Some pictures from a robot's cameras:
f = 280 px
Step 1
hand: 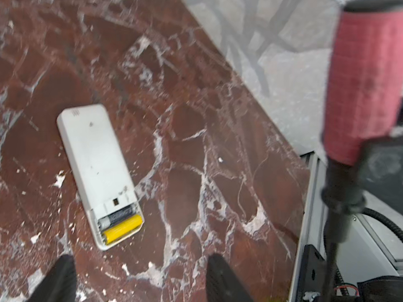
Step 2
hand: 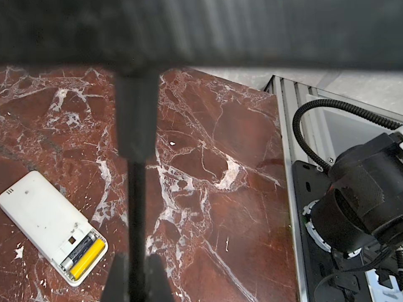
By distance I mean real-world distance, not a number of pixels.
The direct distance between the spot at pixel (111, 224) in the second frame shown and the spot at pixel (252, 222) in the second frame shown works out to 186 millimeters.
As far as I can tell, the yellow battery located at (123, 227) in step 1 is 271 millimeters from the camera.
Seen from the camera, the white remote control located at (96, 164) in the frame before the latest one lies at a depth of 263 millimeters.
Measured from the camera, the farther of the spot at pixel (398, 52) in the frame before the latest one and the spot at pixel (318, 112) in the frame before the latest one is the spot at pixel (318, 112) in the frame before the latest one.
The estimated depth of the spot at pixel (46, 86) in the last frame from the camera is 421 millimeters.
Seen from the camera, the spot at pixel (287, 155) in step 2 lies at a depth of 507 millimeters.
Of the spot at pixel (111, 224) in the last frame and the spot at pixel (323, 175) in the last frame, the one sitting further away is the spot at pixel (323, 175) in the last frame.
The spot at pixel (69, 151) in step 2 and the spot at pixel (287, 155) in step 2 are 348 millimeters apart.
